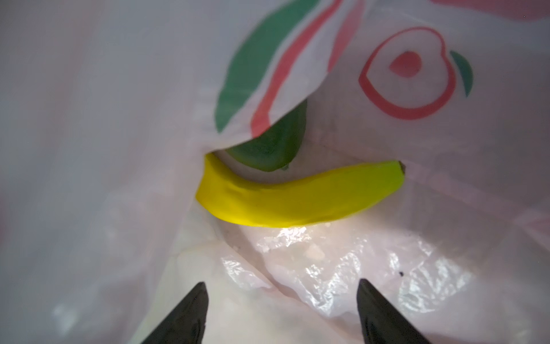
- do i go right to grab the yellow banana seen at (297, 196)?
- yes
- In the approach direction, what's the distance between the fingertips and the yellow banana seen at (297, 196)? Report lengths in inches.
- 2.2in
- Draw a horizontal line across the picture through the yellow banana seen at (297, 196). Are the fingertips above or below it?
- below
